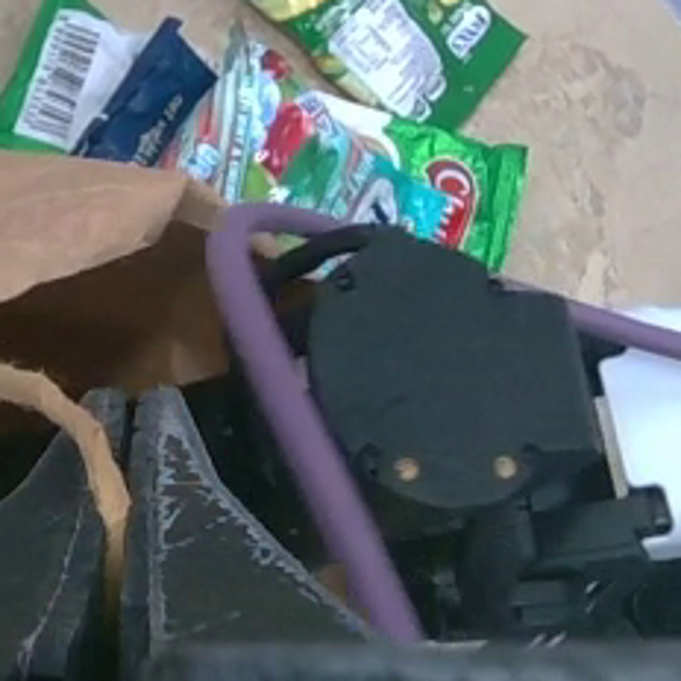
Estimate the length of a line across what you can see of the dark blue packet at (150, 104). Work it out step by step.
Actual size ≈ 3.7 cm
Edges: (120, 82), (180, 125)
Size in pixels = √((180 − 120)² + (125 − 82)²) = 74 px
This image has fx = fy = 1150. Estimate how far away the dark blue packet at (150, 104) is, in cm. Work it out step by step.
Distance from the camera = focal length × actual size / size in pixels = 1150 × 3.7 / 74 = 57.5 cm
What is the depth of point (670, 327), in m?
0.296
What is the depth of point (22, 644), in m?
0.071
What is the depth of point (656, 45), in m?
0.788
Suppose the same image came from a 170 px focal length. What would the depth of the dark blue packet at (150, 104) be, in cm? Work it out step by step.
Distance from the camera = focal length × actual size / size in pixels = 170 × 3.7 / 74 = 8.5 cm
